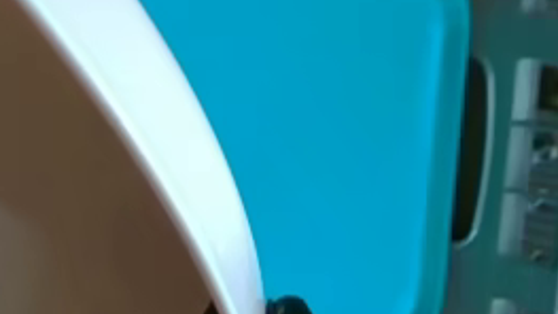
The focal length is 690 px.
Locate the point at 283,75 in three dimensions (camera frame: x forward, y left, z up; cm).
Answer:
(40.0, -0.2, 4.8)

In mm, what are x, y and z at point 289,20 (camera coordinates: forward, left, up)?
(397, -6, 80)

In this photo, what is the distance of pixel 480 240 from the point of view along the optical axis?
56.3cm

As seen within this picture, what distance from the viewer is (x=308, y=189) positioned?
439 millimetres

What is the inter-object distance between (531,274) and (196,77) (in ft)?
1.080

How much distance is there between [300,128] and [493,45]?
8.17 inches

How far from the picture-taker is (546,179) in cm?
52.7

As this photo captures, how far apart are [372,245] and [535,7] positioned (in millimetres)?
217

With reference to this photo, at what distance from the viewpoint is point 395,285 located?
0.542 m

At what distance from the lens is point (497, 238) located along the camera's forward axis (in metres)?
0.555

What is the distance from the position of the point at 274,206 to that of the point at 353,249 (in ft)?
0.319

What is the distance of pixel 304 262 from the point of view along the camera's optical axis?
0.447 metres

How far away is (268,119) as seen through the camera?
0.397 m

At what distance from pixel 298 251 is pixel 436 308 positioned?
0.630 ft

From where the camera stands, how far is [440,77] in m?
0.543

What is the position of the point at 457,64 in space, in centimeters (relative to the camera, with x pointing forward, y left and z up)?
(54.2, -14.0, 7.3)

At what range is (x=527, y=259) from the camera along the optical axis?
1.781 ft
